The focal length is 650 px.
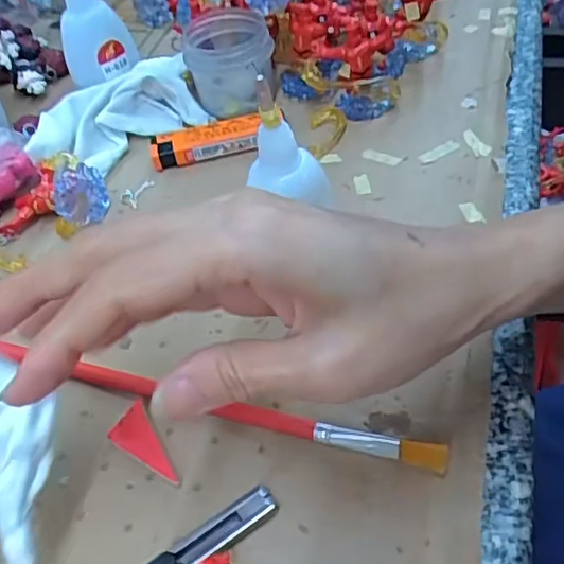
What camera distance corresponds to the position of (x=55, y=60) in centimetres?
46.5

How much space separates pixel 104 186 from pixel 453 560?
26.6 centimetres

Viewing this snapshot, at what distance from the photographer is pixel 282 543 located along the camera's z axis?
0.763ft

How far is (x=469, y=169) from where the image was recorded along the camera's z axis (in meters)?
0.35

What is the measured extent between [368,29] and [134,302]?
0.28 metres

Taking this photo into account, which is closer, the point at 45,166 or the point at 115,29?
the point at 45,166

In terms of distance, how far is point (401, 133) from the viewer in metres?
0.37

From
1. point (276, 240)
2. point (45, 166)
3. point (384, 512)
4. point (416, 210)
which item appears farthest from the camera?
point (45, 166)

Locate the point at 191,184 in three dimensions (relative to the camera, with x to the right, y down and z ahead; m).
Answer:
(-0.052, -0.056, 0.376)

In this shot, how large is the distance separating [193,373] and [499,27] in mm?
362

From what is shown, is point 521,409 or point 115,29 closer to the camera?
point 521,409

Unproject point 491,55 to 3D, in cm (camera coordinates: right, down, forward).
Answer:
(13.8, -15.0, 42.6)

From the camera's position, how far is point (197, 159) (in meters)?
0.38

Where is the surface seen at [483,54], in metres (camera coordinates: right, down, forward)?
(0.134, -0.151, 0.428)

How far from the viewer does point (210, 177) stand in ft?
1.24

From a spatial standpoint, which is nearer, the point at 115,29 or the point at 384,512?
the point at 384,512

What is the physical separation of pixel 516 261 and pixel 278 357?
0.269ft

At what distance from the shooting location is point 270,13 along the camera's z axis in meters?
0.40

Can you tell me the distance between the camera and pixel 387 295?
7.20 inches

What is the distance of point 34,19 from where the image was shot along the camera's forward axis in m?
0.55

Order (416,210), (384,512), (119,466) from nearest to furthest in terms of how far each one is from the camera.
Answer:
(384,512)
(119,466)
(416,210)

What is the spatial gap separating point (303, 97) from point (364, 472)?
0.829 ft

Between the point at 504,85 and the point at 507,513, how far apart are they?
0.27 meters
